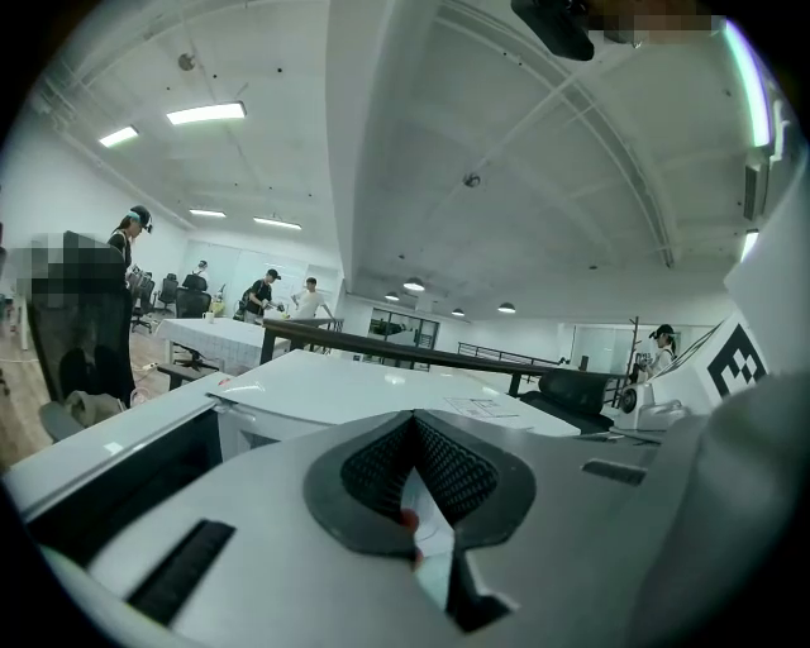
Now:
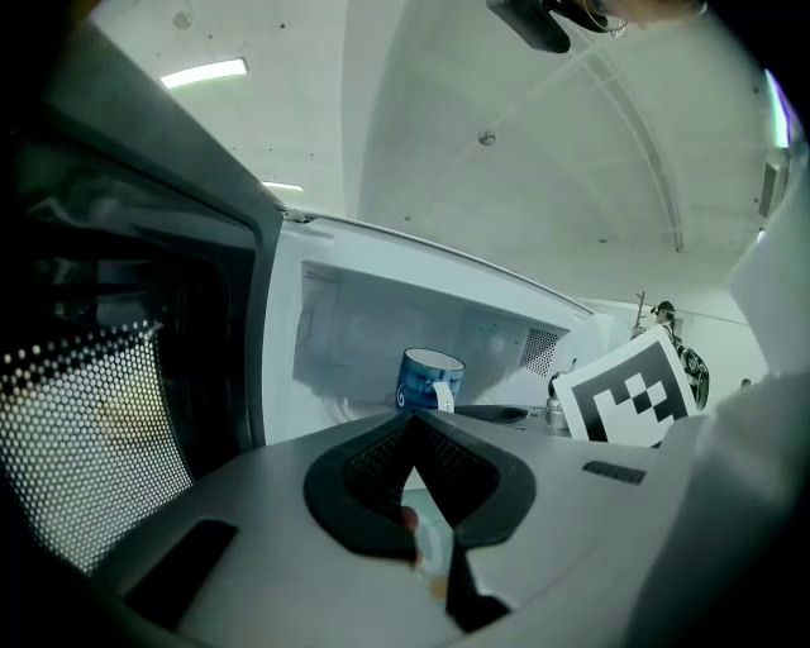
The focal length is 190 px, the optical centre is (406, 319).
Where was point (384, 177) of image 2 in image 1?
[377, 219]
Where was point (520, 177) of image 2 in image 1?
[507, 214]
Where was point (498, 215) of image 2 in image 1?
[487, 251]
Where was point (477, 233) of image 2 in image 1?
[469, 269]
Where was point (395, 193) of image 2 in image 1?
[388, 233]
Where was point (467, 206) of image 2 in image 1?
[457, 244]
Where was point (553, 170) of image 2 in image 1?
[538, 204]
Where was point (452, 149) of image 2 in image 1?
[440, 192]
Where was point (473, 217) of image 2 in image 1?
[464, 253]
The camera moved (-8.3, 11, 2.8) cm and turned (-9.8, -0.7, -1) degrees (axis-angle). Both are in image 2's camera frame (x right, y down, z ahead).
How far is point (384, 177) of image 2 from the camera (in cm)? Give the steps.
In image 1: (377, 219)
Lens distortion: too large to triangulate
Depth ≈ 339.6 cm
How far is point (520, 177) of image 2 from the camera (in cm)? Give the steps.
In image 1: (507, 214)
Lens distortion: too large to triangulate
Depth ≈ 255.9 cm
